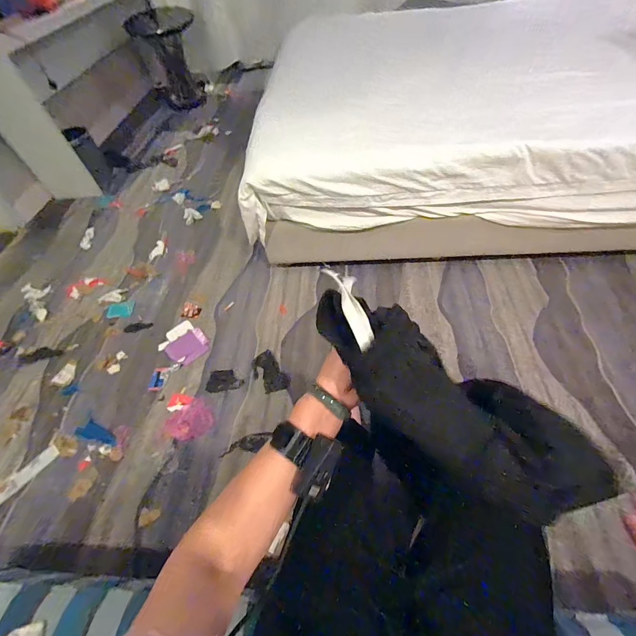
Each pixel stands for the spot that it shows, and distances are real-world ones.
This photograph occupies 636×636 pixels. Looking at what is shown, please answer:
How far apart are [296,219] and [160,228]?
0.911 meters

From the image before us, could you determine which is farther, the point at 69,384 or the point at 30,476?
the point at 69,384

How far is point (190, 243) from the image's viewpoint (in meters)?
1.643

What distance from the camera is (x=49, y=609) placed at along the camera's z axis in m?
0.530

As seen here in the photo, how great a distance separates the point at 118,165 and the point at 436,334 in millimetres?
2148

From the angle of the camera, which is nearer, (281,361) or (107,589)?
(107,589)

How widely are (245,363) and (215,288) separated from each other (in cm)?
40.9

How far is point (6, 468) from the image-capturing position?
42.85 inches

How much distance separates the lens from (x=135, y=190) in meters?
1.965

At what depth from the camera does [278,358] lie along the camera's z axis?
118.2 centimetres

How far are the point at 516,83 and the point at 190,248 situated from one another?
1.487 meters

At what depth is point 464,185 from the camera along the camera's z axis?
3.546 ft

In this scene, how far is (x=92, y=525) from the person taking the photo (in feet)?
3.042

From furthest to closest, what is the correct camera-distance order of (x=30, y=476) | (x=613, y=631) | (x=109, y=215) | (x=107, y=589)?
(x=109, y=215), (x=30, y=476), (x=107, y=589), (x=613, y=631)

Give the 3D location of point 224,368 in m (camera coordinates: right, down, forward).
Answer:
(-0.338, 0.182, 1.198)

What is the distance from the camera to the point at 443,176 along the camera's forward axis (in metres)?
1.064

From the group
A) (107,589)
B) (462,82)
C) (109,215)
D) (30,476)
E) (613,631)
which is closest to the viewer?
(613,631)

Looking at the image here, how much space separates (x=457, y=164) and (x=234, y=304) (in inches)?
38.19

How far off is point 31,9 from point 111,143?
662 millimetres

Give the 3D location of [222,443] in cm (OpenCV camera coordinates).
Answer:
(-30.7, 40.3, 106.8)

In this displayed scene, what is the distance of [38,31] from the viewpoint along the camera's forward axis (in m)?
1.623

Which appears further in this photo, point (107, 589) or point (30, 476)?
point (30, 476)

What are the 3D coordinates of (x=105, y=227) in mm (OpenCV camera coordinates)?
(-1099, -468, 1716)
